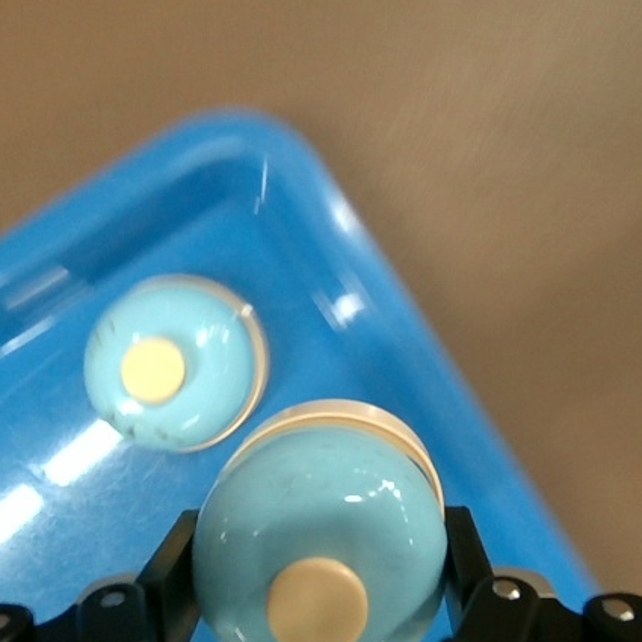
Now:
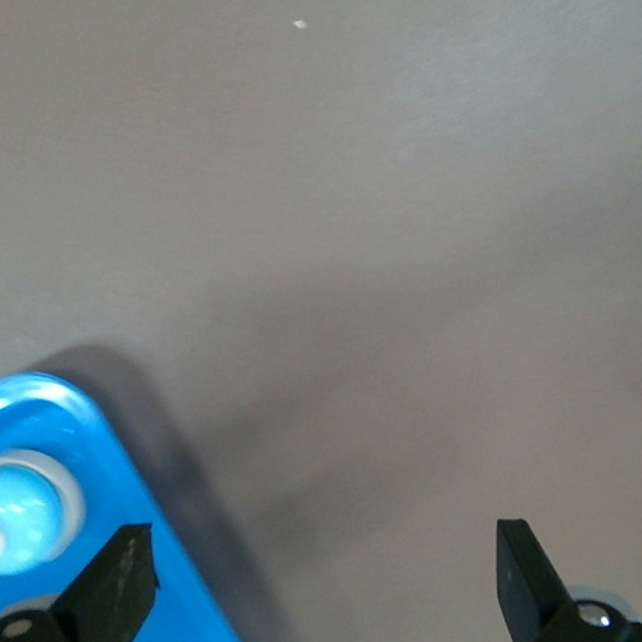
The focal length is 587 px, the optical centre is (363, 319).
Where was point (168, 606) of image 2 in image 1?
hidden
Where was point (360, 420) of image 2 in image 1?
out of view
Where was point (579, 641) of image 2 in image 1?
on the gripper
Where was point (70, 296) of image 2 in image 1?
[247, 60]
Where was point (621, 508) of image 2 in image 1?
out of view
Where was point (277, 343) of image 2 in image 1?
[527, 94]
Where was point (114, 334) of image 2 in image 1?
[308, 105]
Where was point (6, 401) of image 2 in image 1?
[192, 155]
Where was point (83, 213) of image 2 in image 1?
out of view
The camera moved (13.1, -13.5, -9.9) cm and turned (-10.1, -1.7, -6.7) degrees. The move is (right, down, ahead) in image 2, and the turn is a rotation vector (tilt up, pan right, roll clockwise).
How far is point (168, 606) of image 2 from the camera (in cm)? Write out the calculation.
In image 1: hidden, so can't triangulate
Depth ~ 34.1 cm
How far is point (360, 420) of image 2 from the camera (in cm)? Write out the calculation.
In image 1: out of view, so can't triangulate
Depth ~ 31.9 cm
